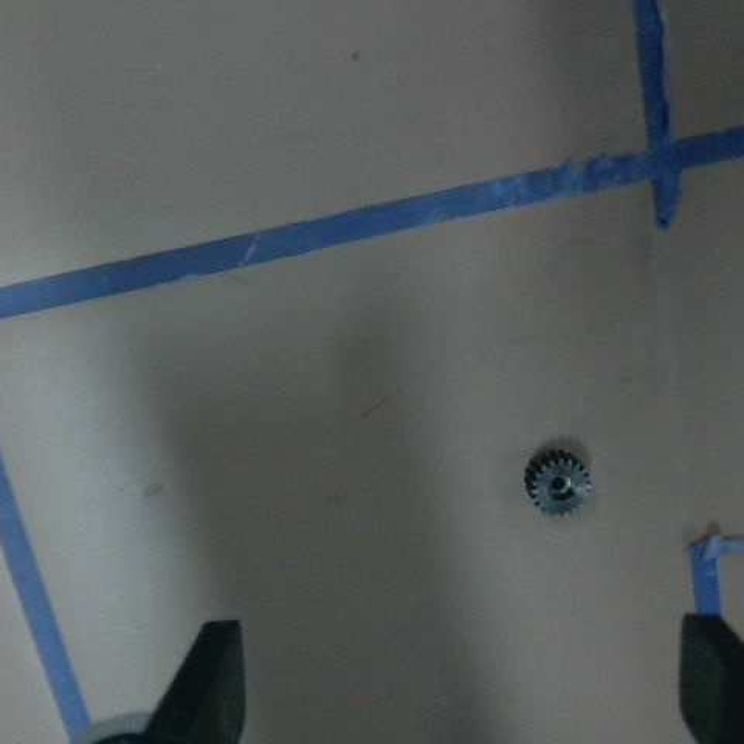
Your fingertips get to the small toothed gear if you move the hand 2in right, 0in up and 4in forward.
